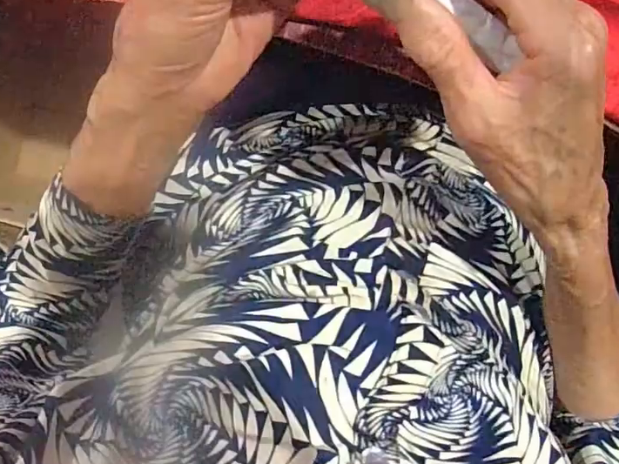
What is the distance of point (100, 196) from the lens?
261 millimetres

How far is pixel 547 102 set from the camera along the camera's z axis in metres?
0.168

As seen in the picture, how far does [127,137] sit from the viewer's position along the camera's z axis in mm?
236

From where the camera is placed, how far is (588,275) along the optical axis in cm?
21.8

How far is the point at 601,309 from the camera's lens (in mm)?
247

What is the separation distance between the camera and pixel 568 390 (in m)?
0.309

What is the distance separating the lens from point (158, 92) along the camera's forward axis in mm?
217
